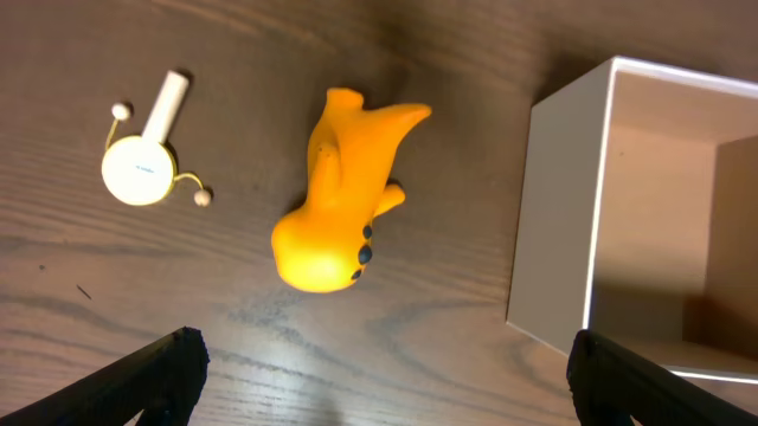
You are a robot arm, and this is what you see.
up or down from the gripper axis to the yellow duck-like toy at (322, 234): down
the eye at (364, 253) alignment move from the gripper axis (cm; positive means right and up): -1, -6
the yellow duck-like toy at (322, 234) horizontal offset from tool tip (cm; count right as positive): -4
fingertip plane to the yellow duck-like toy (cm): 14
